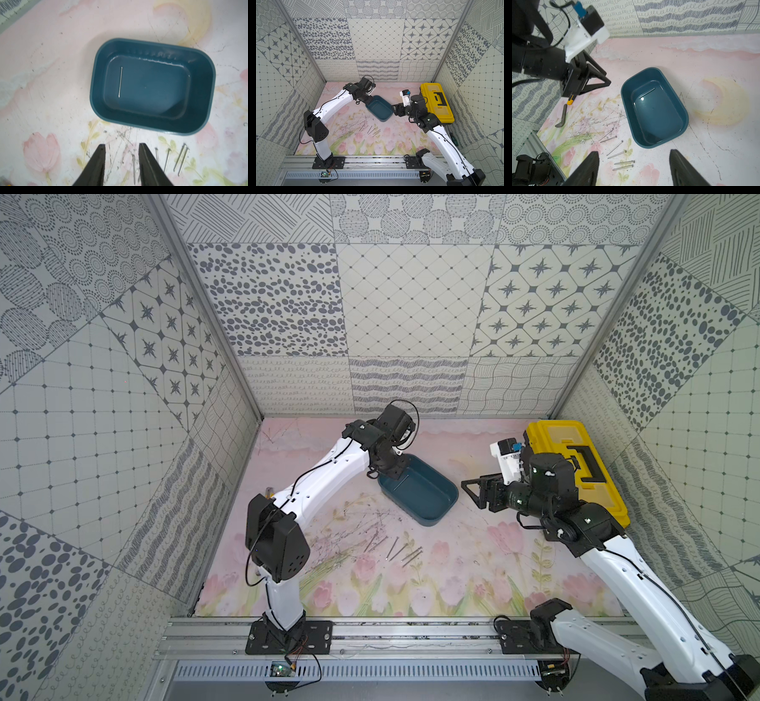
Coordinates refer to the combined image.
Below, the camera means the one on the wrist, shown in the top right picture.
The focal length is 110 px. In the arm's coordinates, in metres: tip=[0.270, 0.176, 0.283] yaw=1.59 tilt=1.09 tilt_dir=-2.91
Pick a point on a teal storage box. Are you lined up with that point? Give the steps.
Teal storage box: at (627, 99)
Going straight down, the gripper lands at: (669, 167)
Error right in the image ≈ -0.119 m
Error up in the image ≈ 0.204 m
Image right, in the arm's axes = (cos(yaw), sin(yaw)) = (cos(1.59), sin(1.59)) = (-0.019, 1.000)
Image up, in the arm's axes = (-sin(yaw), cos(yaw)) = (-1.000, -0.019)
Move = error right × image right + error up × image up = -0.119 × (-0.019, 1.000) + 0.204 × (-1.000, -0.019) = (-0.202, -0.123) m
New position = tip + move = (0.270, 0.176) + (-0.202, -0.123) = (0.068, 0.053) m
Length of the move = √((-0.202)² + (-0.123)²) = 0.237 m
Lined up (within 0.02 m)? 0.237 ≥ 0.02, so no
